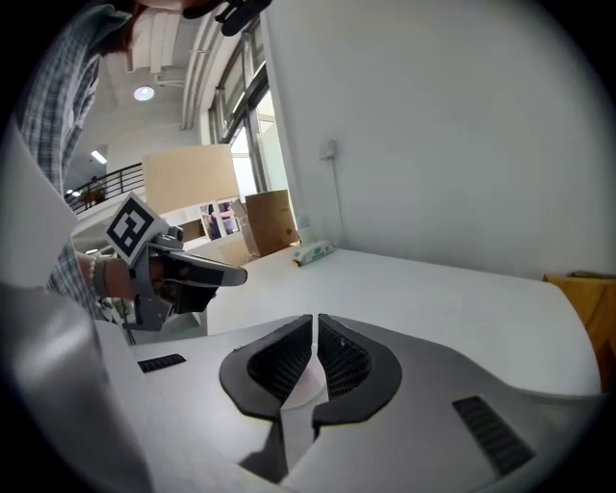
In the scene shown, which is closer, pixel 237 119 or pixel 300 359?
pixel 300 359

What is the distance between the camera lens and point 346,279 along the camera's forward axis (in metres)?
0.434

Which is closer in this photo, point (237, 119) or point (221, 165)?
point (221, 165)

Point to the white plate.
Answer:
(306, 385)

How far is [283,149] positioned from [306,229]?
23.96 inches

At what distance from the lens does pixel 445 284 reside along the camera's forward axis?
0.287m

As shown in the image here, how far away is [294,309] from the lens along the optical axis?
13.78 inches

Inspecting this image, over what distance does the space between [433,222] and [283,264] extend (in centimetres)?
65.0

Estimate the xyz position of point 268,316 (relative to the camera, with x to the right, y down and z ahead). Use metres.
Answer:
(-0.115, 0.185, 0.338)

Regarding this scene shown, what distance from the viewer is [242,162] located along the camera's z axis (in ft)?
7.467

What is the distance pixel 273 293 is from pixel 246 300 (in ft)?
0.298

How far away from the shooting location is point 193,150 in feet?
3.585

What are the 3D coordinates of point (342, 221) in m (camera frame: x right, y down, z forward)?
(0.156, -0.118, 0.764)

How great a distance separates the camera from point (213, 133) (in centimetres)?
290.5

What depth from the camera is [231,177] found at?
4.735 feet

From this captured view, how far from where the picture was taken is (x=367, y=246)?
2.283 ft

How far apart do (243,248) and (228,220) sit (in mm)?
678

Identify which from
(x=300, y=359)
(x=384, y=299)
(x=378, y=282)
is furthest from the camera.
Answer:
(x=378, y=282)
